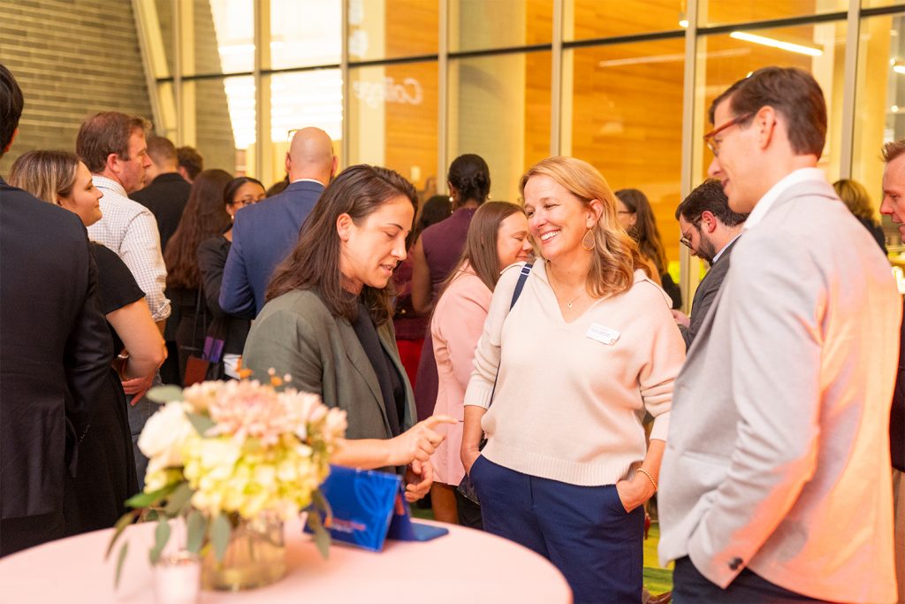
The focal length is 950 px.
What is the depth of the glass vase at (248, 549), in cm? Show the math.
Endpoints: (201, 557), (286, 557)
Physical size ≈ 13.7 cm
Apparent size = 286 - 201 = 85 px
Depth = focal length × physical size / apparent size = 950 × 13.7 / 85 = 153.1 cm
